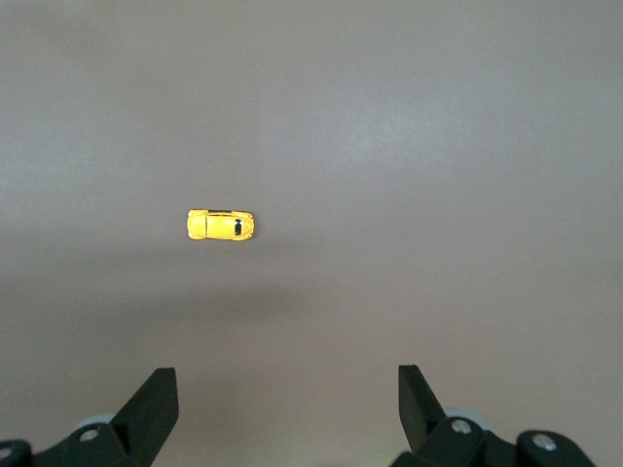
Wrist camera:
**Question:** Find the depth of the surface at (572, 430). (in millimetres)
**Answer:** 656 mm

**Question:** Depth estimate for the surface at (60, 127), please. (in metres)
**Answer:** 0.593 m

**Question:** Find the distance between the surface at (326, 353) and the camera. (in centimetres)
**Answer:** 64.2 cm

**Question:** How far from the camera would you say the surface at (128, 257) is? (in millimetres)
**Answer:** 622 mm

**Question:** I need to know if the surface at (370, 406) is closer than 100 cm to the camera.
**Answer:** Yes

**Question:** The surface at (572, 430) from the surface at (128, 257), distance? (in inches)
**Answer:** 32.3 in

